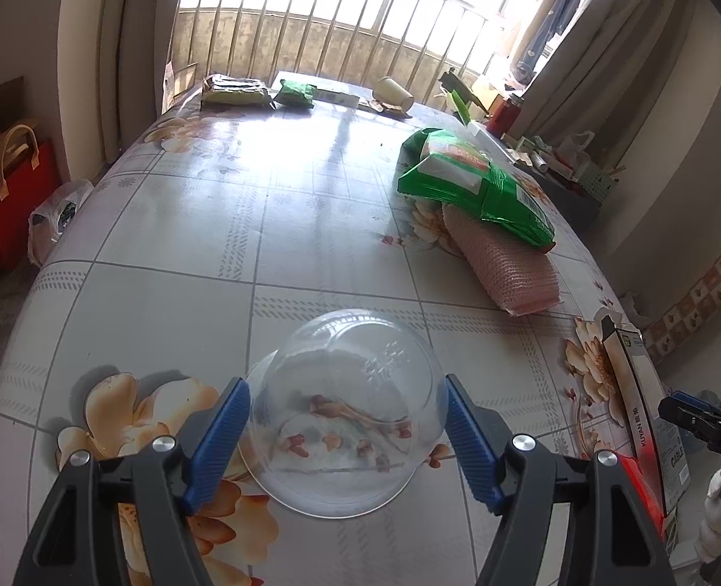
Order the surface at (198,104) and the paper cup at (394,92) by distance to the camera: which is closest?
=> It looks like the surface at (198,104) is nearer.
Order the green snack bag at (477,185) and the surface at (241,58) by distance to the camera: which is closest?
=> It looks like the green snack bag at (477,185) is nearer.
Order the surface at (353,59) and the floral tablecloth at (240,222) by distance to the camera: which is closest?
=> It looks like the floral tablecloth at (240,222) is nearer.
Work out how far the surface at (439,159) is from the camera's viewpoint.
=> Somewhere near 21.8 cm.
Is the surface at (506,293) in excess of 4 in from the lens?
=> yes
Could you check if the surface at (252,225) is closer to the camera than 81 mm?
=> no
